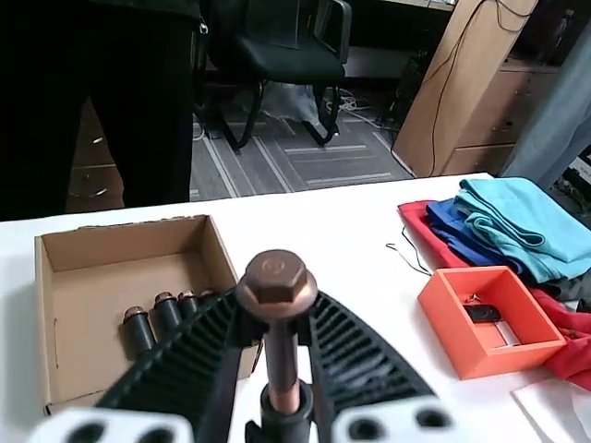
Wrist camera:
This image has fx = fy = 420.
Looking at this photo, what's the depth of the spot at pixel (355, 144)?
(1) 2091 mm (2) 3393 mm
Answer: (1) 2091 mm
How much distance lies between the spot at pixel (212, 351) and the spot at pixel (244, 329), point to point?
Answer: 22 mm
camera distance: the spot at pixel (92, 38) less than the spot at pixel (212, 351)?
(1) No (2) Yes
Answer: (1) No
